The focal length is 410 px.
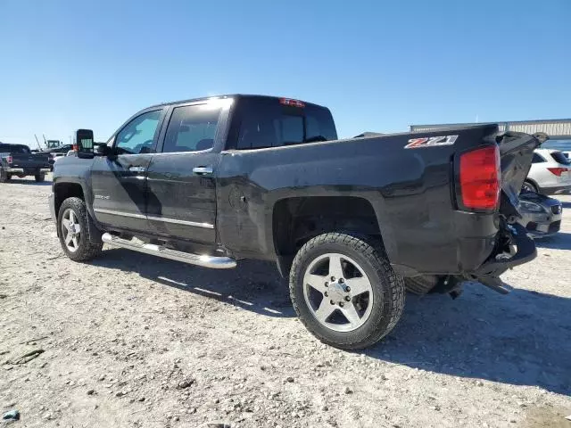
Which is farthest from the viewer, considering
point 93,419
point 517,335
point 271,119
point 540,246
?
point 540,246

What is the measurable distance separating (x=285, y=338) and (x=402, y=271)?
1.09 metres

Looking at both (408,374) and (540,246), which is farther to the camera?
(540,246)

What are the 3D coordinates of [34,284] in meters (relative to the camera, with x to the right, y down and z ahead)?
(-2.75, 0.78, 4.45)

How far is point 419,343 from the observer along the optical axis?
3.12 m

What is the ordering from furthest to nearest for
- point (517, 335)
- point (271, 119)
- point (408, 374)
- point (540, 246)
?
point (540, 246) → point (271, 119) → point (517, 335) → point (408, 374)

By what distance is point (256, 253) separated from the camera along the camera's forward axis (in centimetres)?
349

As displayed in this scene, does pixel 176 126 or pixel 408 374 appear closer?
pixel 408 374

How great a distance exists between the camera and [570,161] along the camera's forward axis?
35.1ft

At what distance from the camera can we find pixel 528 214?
6672mm

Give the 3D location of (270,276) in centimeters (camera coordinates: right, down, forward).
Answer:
(-17, 74, 479)

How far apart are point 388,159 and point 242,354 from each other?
5.60 feet

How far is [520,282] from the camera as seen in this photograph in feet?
15.1

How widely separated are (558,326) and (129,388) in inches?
132

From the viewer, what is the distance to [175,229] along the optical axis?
13.3 ft

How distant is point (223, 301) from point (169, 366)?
1.31 metres

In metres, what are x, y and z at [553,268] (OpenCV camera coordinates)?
(3.45, 0.71, 5.23)

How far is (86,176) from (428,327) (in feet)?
14.2

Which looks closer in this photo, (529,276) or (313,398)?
(313,398)

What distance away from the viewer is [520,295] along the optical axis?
4.17 meters

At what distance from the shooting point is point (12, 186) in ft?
59.3

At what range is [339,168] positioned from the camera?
9.27 ft

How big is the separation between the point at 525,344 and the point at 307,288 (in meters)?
1.71
